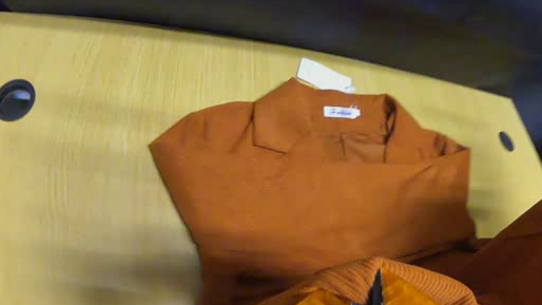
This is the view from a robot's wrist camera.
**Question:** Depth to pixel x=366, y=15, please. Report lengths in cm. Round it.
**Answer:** about 38 centimetres

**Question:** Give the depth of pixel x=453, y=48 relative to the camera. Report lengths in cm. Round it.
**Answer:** about 45 centimetres

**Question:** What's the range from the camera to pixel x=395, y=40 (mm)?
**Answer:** about 442 millimetres

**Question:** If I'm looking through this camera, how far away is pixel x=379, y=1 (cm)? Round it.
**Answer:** about 36 centimetres

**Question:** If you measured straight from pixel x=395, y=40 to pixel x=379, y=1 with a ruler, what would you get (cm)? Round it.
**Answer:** about 10 centimetres

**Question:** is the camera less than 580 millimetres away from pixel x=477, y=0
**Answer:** yes

